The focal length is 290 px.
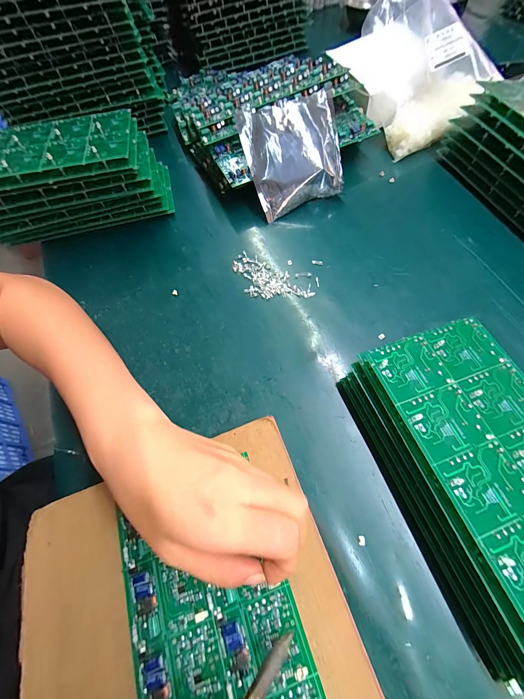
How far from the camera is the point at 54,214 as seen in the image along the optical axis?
1.171 ft

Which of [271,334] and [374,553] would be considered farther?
[271,334]

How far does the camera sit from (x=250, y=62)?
59.1 centimetres

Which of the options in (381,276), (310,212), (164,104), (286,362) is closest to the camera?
(286,362)

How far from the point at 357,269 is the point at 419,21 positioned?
37.1 cm

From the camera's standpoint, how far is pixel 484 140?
0.37 meters

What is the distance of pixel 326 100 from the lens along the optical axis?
0.37 meters

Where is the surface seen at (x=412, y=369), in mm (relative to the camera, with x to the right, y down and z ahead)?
(119, 16, 232)

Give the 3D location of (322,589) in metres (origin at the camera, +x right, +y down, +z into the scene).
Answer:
(0.042, 0.166, 0.202)

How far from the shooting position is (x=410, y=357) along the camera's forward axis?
0.24 metres

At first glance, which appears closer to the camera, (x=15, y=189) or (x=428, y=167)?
(x=15, y=189)

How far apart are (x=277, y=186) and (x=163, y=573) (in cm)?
41.9

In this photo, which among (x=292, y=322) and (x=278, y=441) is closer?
(x=278, y=441)

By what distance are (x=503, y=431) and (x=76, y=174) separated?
458 mm

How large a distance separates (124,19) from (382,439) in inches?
22.94

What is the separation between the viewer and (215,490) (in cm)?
15.5

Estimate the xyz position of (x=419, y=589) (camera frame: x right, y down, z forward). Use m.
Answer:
(0.113, 0.172, 0.211)

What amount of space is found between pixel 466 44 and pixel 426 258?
1.089 ft

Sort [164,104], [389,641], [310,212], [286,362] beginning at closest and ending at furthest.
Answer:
[389,641]
[286,362]
[310,212]
[164,104]

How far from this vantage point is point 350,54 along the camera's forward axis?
0.45 m

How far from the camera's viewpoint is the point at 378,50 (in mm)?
442

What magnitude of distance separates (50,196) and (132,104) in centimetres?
25.0

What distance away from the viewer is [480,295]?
0.32 metres
